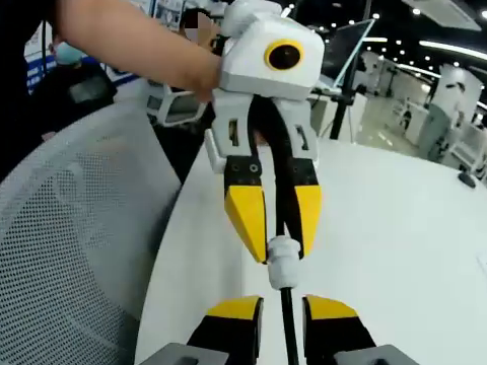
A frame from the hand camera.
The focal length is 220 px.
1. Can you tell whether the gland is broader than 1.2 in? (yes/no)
no
